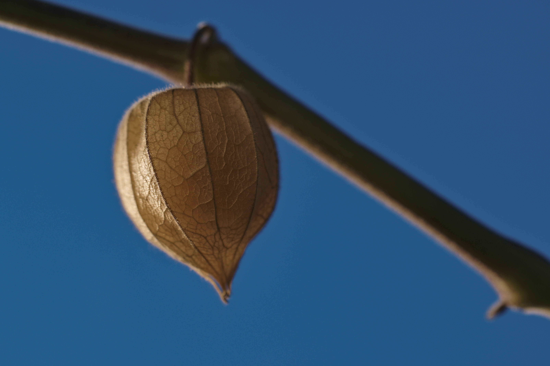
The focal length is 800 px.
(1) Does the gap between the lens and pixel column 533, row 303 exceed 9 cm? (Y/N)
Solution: Y
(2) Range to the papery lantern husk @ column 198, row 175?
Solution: The distance from the camera to the papery lantern husk @ column 198, row 175 is 13.4 cm.
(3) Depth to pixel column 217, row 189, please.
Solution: Pixel column 217, row 189 appears at a camera distance of 13.4 cm.
